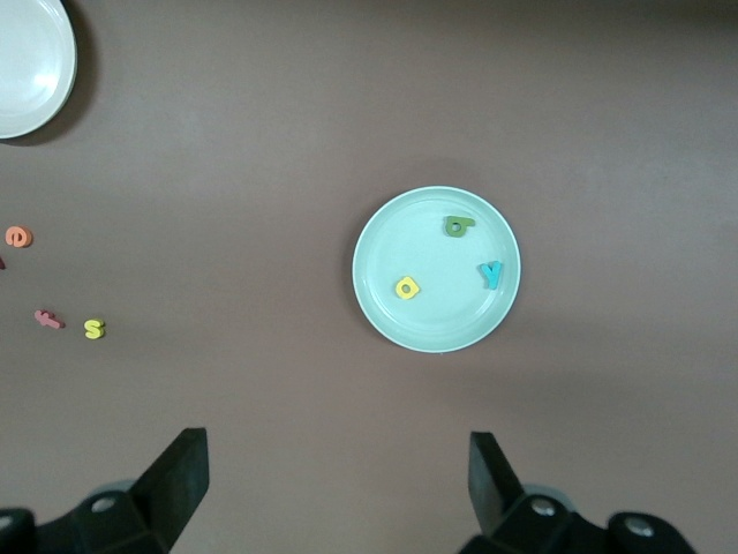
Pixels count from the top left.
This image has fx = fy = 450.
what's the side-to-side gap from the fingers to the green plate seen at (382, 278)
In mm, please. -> right 27
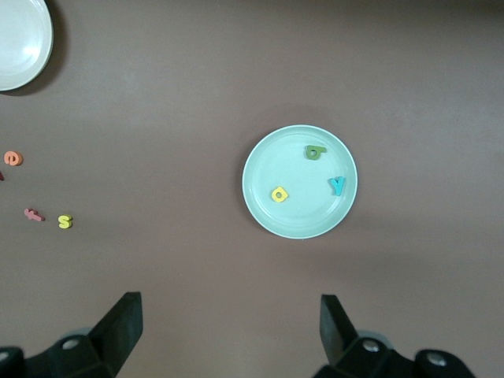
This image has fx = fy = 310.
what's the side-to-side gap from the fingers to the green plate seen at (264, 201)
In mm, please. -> right 33
